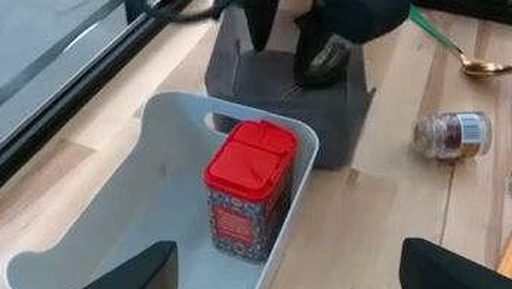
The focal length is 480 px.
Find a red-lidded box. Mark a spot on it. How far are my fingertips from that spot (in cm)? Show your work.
Where the fingertips would meet: pixel (292, 259), depth ≈ 11.0 cm
Red-lidded box: pixel (249, 171), depth ≈ 31.2 cm
Ahead = object depth − fingertip depth = 31.2 − 11.0 = 20.2 cm
Right of the fingertips ≈ -1.0 cm
Down from the fingertips ≈ -2.2 cm
Distance = √(ahead² + right² + down²) = √(20.2² + (-1.0)² + (-2.2)²) = 20.3 cm
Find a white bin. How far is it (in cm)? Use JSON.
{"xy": [147, 208], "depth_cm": 39.7}
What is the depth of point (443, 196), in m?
0.412
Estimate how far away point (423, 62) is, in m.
0.549
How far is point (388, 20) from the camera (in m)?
0.337
